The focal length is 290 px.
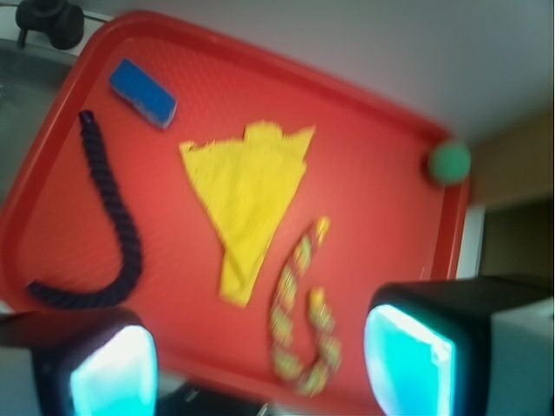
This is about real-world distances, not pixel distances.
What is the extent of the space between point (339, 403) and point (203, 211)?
0.675 ft

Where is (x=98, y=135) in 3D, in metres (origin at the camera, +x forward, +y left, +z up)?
(0.245, 0.145, 0.067)

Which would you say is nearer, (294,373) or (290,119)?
(294,373)

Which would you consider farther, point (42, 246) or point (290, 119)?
point (290, 119)

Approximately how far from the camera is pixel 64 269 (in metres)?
0.230

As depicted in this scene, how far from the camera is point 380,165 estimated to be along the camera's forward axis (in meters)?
0.288

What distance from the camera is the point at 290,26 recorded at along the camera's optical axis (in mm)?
256

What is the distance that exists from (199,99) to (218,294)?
18.3cm

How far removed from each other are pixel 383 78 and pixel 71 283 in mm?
341

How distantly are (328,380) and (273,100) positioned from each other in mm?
265

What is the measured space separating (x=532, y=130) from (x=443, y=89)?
88 millimetres

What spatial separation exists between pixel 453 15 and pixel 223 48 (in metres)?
0.203

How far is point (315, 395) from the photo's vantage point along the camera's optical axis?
0.768ft

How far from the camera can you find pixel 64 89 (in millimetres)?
242

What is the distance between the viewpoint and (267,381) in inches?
9.12

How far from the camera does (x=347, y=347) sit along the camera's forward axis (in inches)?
10.04

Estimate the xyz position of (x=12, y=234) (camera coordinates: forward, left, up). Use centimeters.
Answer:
(22.0, 20.7, -1.8)

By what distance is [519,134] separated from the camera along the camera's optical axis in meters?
0.246

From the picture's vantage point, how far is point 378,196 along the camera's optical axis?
0.928 ft

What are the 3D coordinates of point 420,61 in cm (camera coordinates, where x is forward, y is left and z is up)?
(24.7, -14.2, 13.7)
